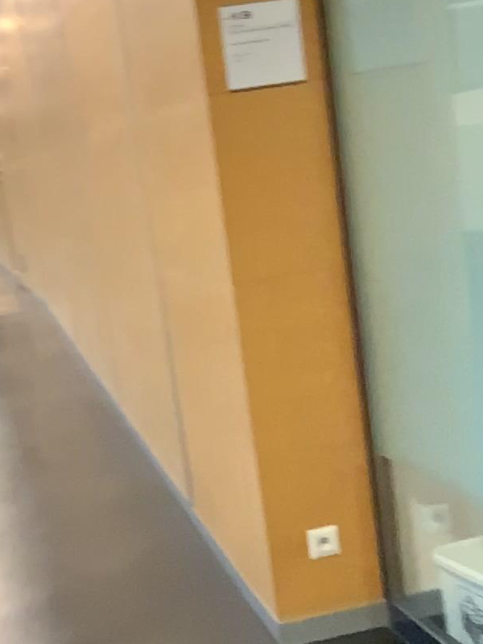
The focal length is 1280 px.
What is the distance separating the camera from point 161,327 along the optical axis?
4627mm

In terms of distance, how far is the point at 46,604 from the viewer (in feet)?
13.6

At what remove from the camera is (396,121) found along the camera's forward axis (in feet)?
11.7

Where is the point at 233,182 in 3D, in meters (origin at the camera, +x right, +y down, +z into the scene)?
(-0.02, -0.37, 3.46)

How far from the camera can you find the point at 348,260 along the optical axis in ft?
11.8

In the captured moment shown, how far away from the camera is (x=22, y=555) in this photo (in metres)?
4.62

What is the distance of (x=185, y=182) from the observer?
3.89m

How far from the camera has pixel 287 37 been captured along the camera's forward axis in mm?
3463

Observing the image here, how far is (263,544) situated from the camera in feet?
12.0

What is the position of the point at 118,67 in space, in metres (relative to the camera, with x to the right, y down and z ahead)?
(-0.43, -0.88, 4.54)

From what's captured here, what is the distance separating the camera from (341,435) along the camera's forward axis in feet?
11.9

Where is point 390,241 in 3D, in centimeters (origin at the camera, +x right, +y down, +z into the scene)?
(42, -22, 364)
